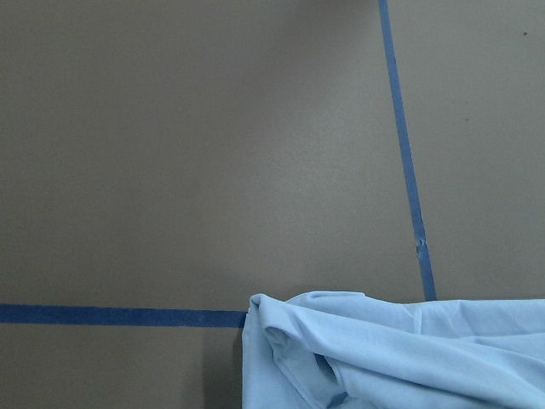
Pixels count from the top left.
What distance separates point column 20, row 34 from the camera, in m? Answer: 0.28 meters
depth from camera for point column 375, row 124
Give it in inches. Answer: 13 inches
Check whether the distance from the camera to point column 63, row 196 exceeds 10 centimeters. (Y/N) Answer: Y
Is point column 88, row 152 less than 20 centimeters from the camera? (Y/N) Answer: N
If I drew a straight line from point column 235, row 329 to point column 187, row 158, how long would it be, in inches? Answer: 5 inches
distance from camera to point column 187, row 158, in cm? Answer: 28 centimeters
